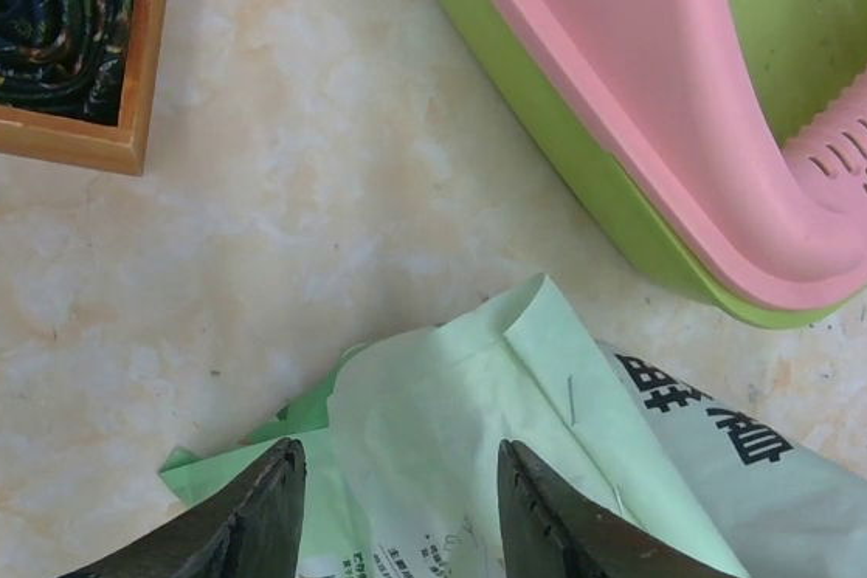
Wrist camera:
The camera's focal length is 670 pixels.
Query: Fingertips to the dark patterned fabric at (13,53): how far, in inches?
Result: around 8.6 in
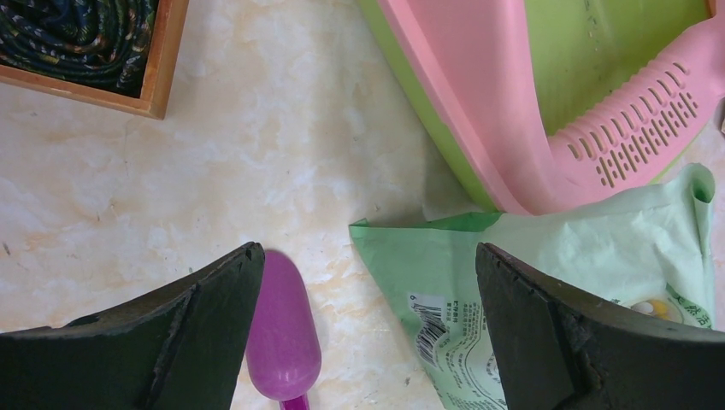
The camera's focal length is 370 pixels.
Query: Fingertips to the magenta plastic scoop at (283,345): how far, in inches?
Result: around 6.7 in
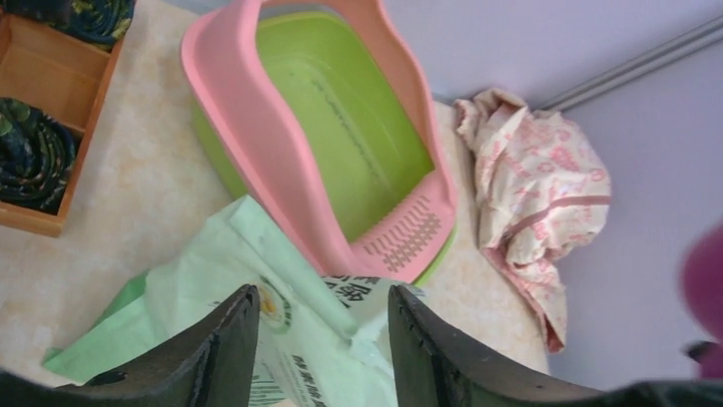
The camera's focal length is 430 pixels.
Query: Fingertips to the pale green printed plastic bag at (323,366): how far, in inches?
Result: around 6.3 in
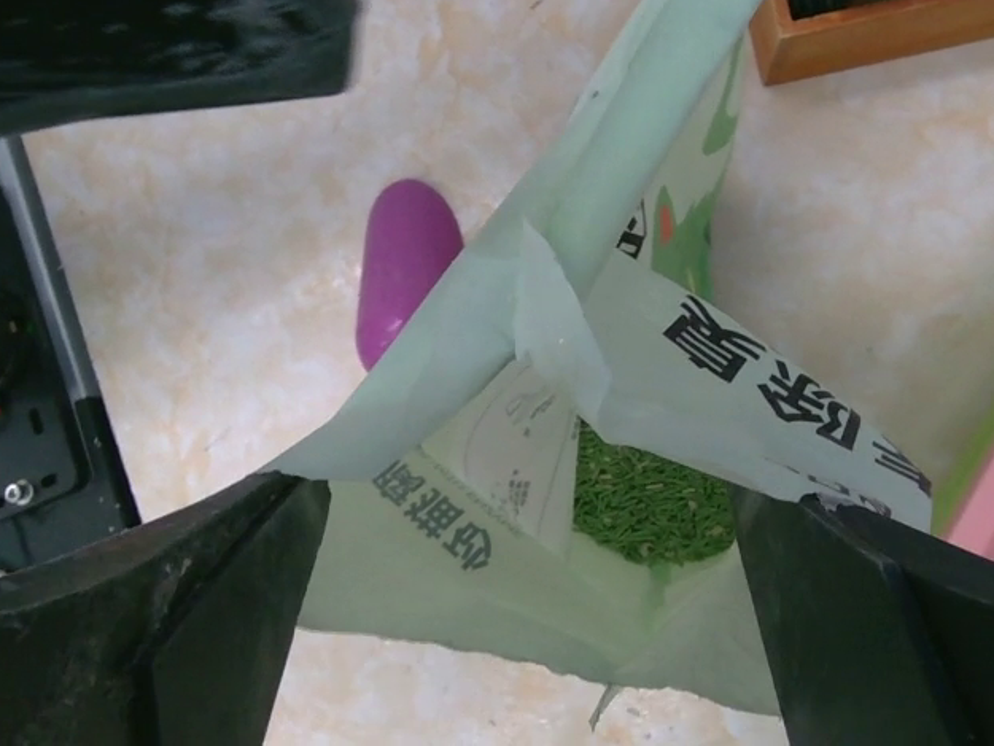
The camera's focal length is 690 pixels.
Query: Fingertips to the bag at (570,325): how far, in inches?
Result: around 1.8 in
